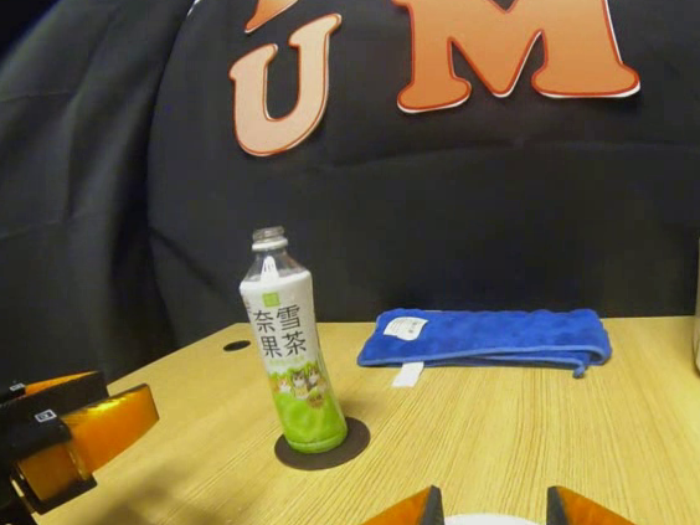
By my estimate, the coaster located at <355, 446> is 30.9 cm from the camera.
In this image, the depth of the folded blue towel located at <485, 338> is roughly 47.6 cm.
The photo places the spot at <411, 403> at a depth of 37.6 cm.
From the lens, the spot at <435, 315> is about 58.9 cm away.
